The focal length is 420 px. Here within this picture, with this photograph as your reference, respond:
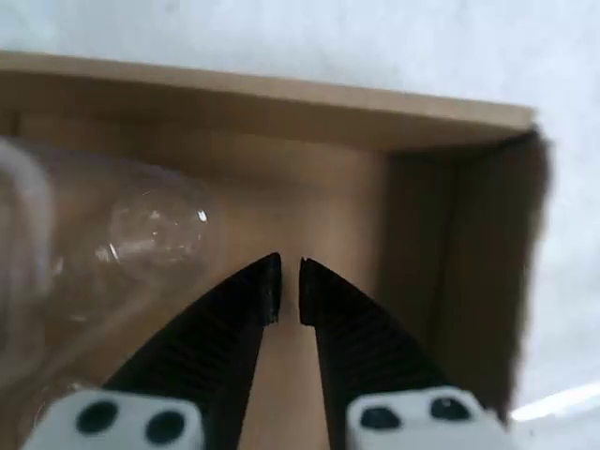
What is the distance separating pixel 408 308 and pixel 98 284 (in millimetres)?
120

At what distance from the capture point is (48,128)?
17.1cm

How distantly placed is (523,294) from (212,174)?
4.42 inches

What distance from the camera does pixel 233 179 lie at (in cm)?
16.3

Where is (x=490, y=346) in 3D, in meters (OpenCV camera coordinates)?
(0.054, 0.035, 0.117)

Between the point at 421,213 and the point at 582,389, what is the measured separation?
0.081 metres

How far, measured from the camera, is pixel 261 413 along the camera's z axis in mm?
163

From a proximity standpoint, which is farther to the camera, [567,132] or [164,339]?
[567,132]

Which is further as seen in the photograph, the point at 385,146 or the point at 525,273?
the point at 385,146

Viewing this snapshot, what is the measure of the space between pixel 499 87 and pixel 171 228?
0.131 meters

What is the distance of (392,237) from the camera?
15.6 cm

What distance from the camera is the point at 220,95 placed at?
0.110 metres

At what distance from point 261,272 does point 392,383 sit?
57 millimetres

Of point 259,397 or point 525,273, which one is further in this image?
point 259,397

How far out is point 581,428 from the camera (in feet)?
0.477

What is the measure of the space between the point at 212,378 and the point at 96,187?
0.359ft

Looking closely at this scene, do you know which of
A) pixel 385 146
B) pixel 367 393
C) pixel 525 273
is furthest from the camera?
pixel 385 146

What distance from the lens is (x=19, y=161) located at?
6.64 inches

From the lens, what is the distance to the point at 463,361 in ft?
0.429

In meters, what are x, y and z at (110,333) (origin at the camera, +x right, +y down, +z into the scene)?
(-0.073, 0.045, 0.169)

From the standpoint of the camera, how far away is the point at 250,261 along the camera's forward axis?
163 millimetres

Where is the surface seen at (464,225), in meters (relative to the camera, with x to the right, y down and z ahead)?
(0.056, 0.002, 0.141)

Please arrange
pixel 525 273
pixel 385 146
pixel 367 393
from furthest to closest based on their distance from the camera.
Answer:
pixel 385 146 → pixel 525 273 → pixel 367 393
